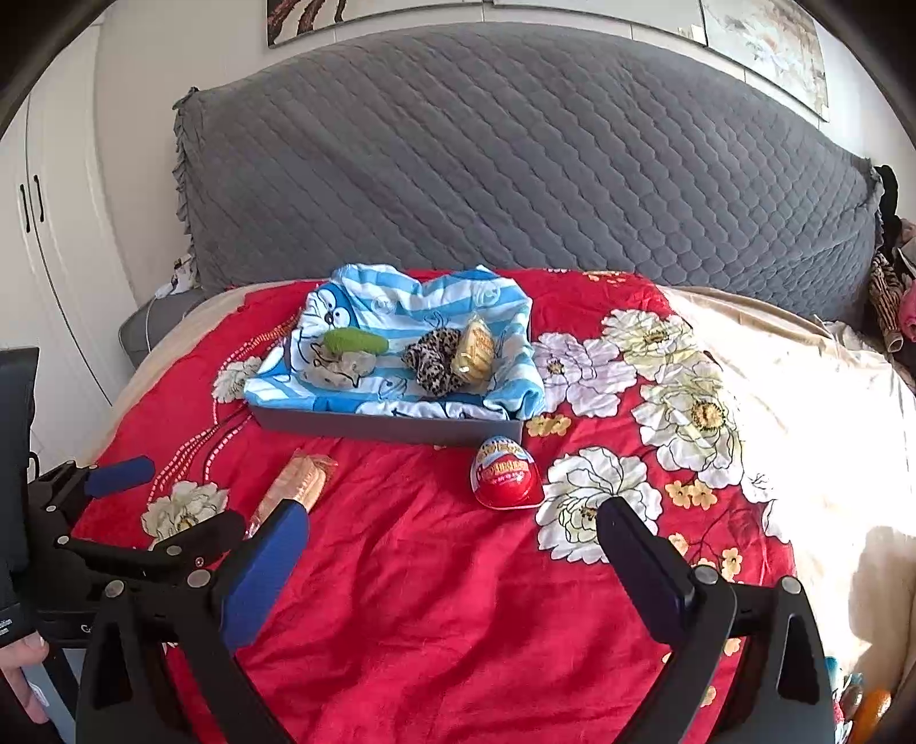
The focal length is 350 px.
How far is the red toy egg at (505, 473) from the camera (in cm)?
27.8
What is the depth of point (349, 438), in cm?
35.0
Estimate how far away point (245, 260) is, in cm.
69.7
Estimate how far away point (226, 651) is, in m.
0.044
